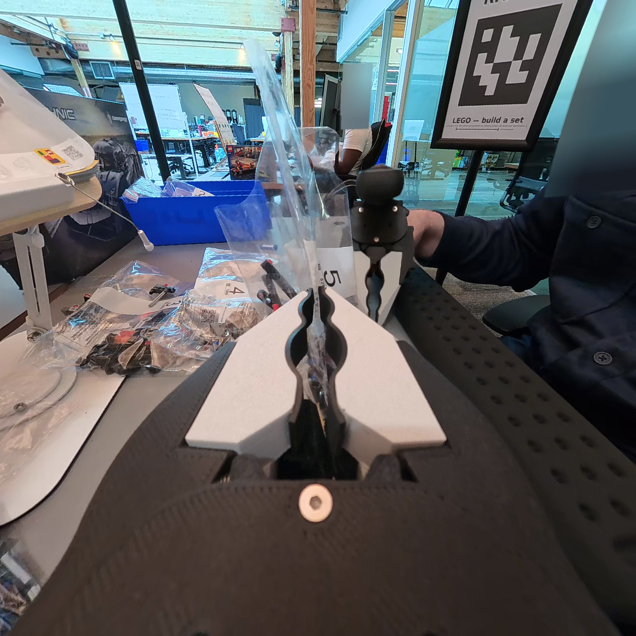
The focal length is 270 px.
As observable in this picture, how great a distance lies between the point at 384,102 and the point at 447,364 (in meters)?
5.687

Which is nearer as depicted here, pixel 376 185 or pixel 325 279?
pixel 325 279

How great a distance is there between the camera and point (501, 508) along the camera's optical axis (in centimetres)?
5.2

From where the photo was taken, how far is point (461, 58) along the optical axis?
635 mm

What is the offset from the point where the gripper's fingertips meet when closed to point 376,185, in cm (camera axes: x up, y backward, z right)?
(11.0, -10.2, 5.5)

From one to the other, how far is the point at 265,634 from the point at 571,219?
1.580 ft

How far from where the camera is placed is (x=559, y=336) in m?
0.351

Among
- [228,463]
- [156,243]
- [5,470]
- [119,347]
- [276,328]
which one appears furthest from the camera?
[156,243]

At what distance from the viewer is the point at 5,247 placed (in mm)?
389

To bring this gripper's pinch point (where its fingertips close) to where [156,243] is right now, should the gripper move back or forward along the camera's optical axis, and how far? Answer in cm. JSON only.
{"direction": "forward", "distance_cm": 44.2}

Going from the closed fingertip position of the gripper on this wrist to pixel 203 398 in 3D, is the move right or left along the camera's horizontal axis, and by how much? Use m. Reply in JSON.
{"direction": "left", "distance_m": 0.032}

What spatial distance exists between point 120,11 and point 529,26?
4.964 feet

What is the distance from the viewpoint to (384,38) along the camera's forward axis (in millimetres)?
4073

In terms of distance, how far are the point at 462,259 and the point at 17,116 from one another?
0.548 meters

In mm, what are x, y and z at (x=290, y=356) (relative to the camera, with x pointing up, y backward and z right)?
(-13, -92, -9)

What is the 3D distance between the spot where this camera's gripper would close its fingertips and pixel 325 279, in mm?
60

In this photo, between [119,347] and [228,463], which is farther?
[119,347]

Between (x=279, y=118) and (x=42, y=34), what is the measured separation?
8.613 meters

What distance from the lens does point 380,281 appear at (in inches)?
17.36

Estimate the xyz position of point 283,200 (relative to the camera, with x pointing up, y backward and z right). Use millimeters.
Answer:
(68, -154, -20)

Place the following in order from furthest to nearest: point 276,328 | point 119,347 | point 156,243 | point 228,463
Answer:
point 156,243 → point 119,347 → point 276,328 → point 228,463

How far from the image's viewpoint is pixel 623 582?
14.4 cm

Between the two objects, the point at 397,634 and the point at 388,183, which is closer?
the point at 397,634

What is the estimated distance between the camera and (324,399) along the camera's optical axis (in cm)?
21.3

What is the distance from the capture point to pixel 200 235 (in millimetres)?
600

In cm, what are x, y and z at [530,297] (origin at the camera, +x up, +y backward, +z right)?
(4.7, -60.2, 48.0)

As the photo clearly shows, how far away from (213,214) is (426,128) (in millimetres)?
4532
